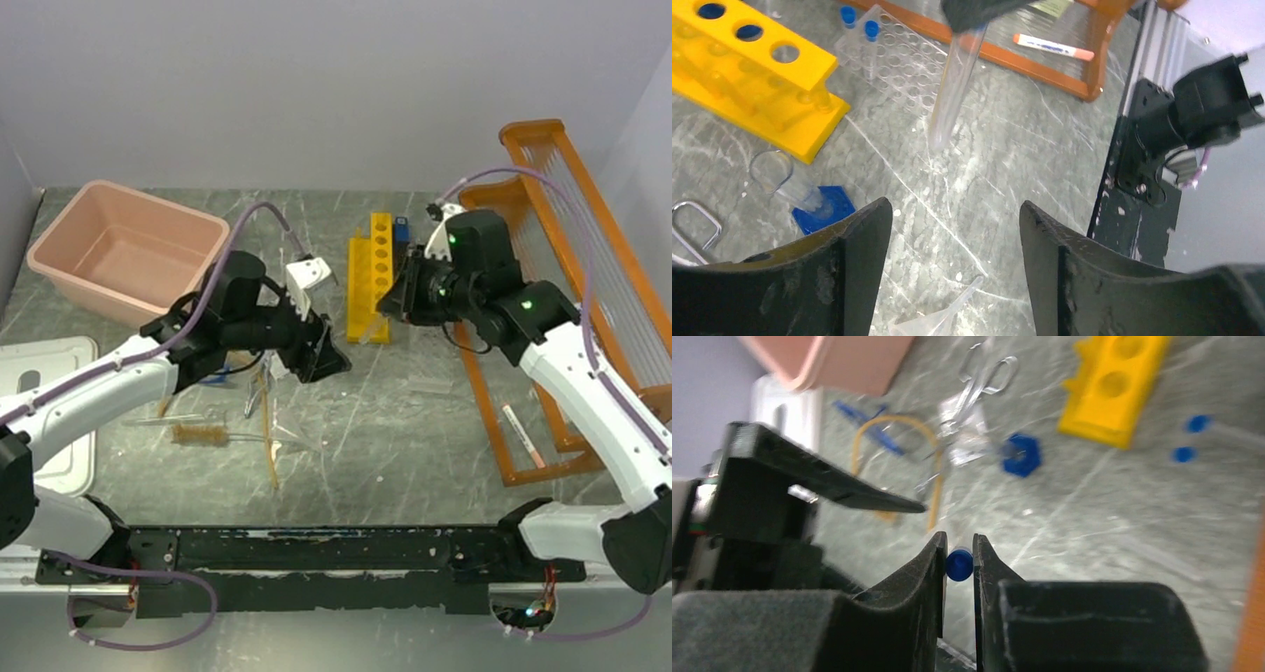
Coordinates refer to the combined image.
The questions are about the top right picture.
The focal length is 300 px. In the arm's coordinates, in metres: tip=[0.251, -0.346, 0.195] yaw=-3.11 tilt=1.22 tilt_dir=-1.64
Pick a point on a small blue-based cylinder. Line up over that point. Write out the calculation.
Small blue-based cylinder: pixel (805, 199)
Going straight down, the gripper lands at: (914, 239)
Gap right in the image: about -0.084 m
Gap up in the image: about 0.012 m
Image right, in the arm's axes = (cos(yaw), sin(yaw)) = (cos(-3.11), sin(-3.11)) = (-1.000, -0.032)
Image up, in the arm's axes = (-sin(yaw), cos(yaw)) = (0.032, -1.000)
Move = gap right * image right + gap up * image up = -0.084 * (-1.000, -0.032) + 0.012 * (0.032, -1.000) = (0.084, -0.009) m
Target = tip + move = (0.251, -0.346) + (0.084, -0.009) = (0.335, -0.355) m
Length of the move = sqrt(0.084^2 + (-0.009)^2) = 0.084 m
Already lined up (within 0.02 m)? 0.084 >= 0.02, so no
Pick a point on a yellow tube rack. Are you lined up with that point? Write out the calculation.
Yellow tube rack: pixel (749, 77)
Going straight down, the gripper lands at: (914, 239)
Gap right in the image: about -0.178 m
Gap up in the image: about 0.151 m
Image right, in the arm's axes = (cos(yaw), sin(yaw)) = (cos(-3.11), sin(-3.11)) = (-1.000, -0.032)
Image up, in the arm's axes = (-sin(yaw), cos(yaw)) = (0.032, -1.000)
Move = gap right * image right + gap up * image up = -0.178 * (-1.000, -0.032) + 0.151 * (0.032, -1.000) = (0.183, -0.145) m
Target = tip + move = (0.251, -0.346) + (0.183, -0.145) = (0.434, -0.491) m
Length of the move = sqrt(0.183^2 + (-0.145)^2) = 0.233 m
Lined up (within 0.02 m)? 0.233 >= 0.02, so no
